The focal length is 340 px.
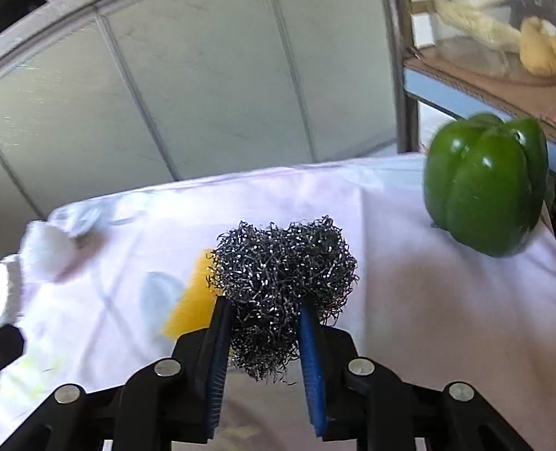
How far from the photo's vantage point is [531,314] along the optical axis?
153 mm

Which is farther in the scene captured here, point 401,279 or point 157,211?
point 157,211

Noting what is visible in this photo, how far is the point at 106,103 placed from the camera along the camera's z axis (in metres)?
0.674

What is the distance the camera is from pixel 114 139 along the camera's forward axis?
73.2cm

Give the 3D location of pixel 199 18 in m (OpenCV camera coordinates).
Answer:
(-0.176, -0.474, 0.645)

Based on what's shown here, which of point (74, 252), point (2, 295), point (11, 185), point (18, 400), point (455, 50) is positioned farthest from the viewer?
point (11, 185)

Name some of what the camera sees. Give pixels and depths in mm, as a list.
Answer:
- steel wool scrubber (285, 273): 119 mm
- green bell pepper (484, 183): 161 mm

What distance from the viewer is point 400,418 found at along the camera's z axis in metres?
0.058

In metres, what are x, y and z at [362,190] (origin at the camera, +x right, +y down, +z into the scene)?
(0.066, -0.027, 0.258)

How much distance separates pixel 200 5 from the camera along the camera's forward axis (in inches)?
24.66

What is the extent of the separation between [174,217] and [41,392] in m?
0.200

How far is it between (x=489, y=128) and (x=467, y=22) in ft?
0.962

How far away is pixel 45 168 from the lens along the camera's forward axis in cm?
68.8

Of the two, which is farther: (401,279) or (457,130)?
(401,279)

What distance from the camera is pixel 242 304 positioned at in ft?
0.390

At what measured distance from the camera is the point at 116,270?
27.4cm

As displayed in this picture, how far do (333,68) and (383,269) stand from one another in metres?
0.793
